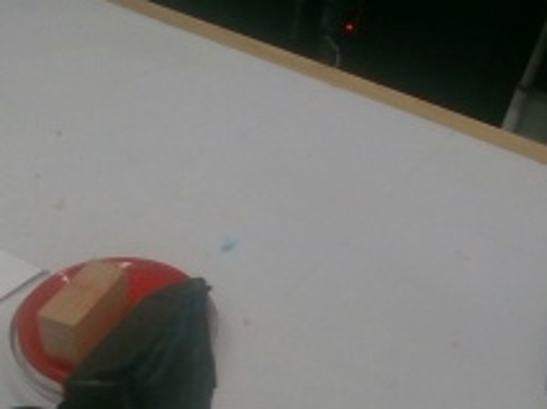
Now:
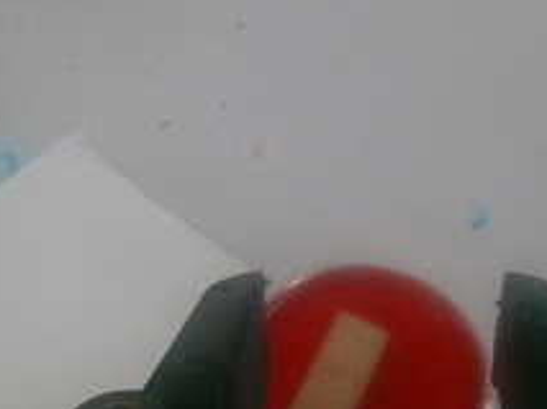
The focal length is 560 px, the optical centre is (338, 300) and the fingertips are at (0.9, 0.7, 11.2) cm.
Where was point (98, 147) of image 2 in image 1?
out of view
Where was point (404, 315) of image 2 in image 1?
[151, 275]
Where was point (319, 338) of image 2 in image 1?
[74, 273]
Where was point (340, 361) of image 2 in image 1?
[87, 281]
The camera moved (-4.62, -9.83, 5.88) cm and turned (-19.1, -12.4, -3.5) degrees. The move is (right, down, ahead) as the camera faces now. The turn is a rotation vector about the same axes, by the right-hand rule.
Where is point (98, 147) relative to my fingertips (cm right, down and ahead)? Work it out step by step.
Match in image 1: out of view, so can't triangulate
Depth ≈ 23.1 cm
Right of the camera = (x − centre x) × depth / focal length = (98 − 338) × 23.1 / 560 = -9.9 cm
Down from the camera = (y − centre y) × depth / focal length = (147 − 300) × 23.1 / 560 = -6.3 cm
Offset = (right, down, depth) − fingertips = (-9.9, -6.3, 23.1) − (0.9, 0.7, 11.2) = (-10.8, -7.0, 11.9) cm
Is that point where the fingertips would close? no
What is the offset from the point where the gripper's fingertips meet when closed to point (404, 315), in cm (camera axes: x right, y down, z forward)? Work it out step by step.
Match in image 1: (151, 275)
Lens distortion: small
Corrected for the turn = (151, 275) rotated by (19.1, 12.4, 3.5) degrees = (278, 75)
Parallax in y = 75 − 315 = -240 px
Pixels from centre = 75 − 300 = -225 px
Depth = (focal length × move down − pixels from centre × move ahead) / parallax = (560 × (-9.83) − (-225) × 5.88) / (-240) = (-5504.8 − (-1323)) / (-240) = -4181.8 / (-240) = 17.4 cm
Right of the camera = (x − centre x) × depth / focal length = (404 − 338) × 17.4 / 560 = 2.1 cm
Down from the camera = (y − centre y) × depth / focal length = (315 − 300) × 17.4 / 560 = 0.5 cm
Offset = (right, down, depth) − fingertips = (2.1, 0.5, 17.4) − (0.9, 0.7, 11.2) = (1.2, -0.2, 6.2) cm
Is that point where the fingertips would close? no
